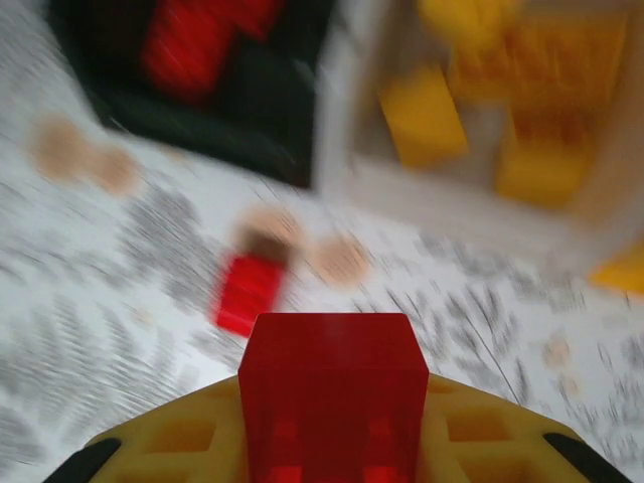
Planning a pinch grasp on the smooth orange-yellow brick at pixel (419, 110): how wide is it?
3.1 cm.
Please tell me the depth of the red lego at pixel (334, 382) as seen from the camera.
6.4 cm.
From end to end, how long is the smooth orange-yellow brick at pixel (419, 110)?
4.5 cm.
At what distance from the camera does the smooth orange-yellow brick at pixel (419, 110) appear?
18.6 cm.
